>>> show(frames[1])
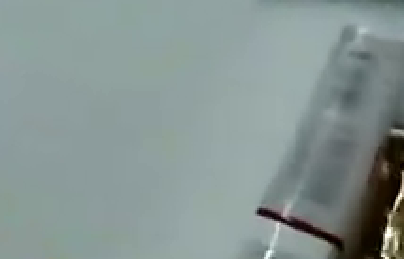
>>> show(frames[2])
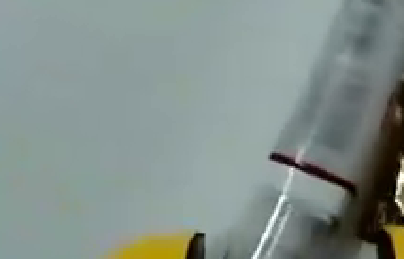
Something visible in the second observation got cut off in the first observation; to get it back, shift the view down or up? Down.
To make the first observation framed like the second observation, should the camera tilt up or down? Down.
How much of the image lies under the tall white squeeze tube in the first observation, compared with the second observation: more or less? Less.
